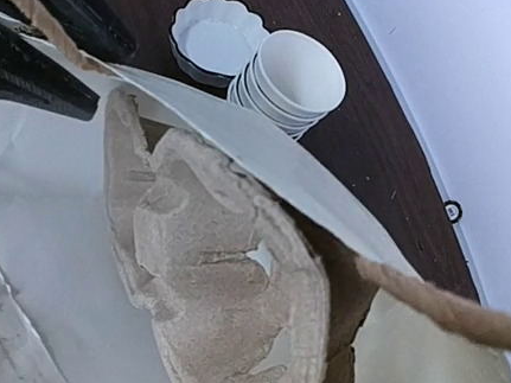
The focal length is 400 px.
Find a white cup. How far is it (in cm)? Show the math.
Position in the image: (298, 74)
Edges: (264, 40), (332, 109)
Apparent span = sqrt((332 - 264)**2 + (109 - 40)**2) = 97 px
Real span ~ 8.6 cm
Distance = focal length * real span / apparent span = 400 * 8.6 / 97 = 35.5 cm
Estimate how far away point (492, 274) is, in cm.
59.7
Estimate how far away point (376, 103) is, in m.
0.622
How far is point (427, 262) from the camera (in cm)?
56.5
